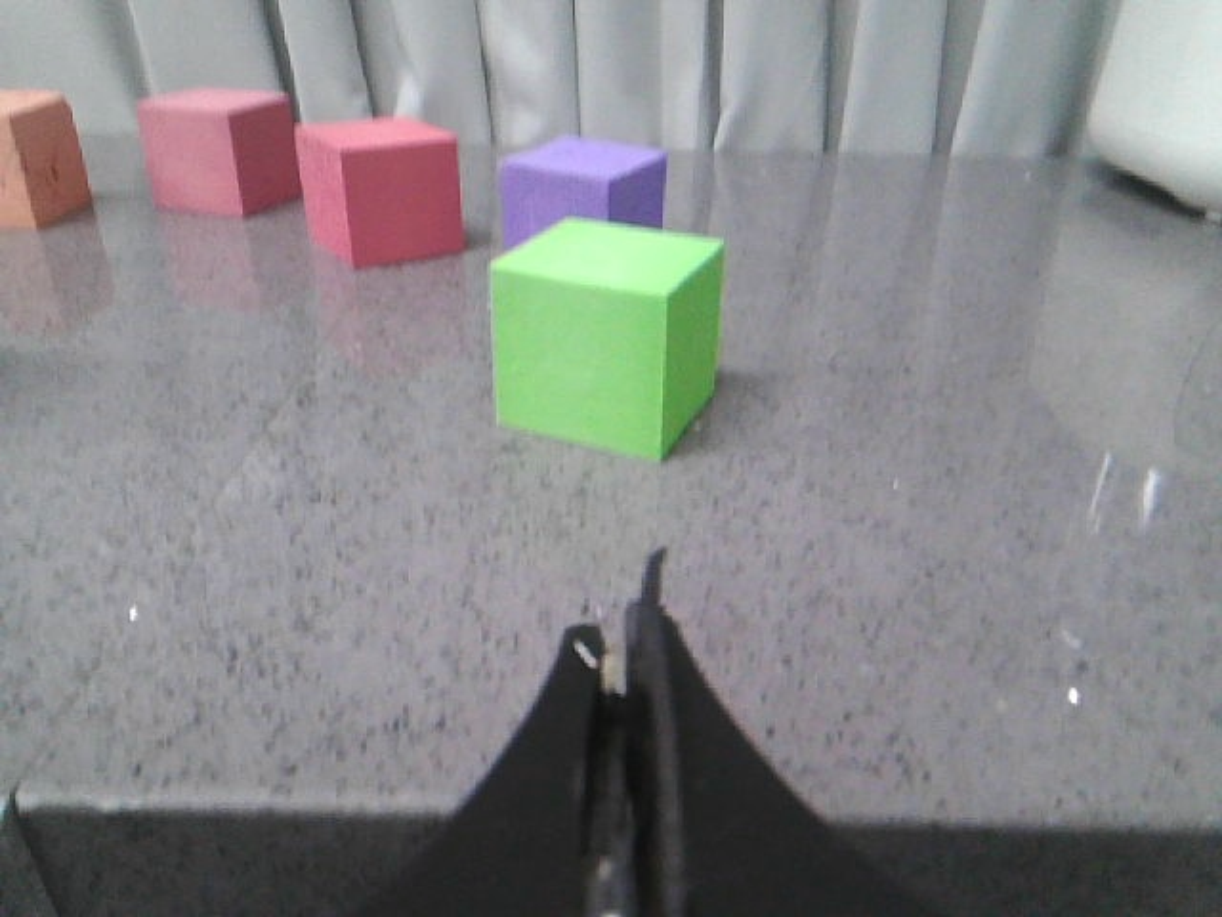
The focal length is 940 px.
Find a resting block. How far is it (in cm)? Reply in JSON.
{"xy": [604, 306], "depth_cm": 28.9}
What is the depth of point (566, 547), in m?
0.265
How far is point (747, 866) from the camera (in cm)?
6.6
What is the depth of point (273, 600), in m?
0.243
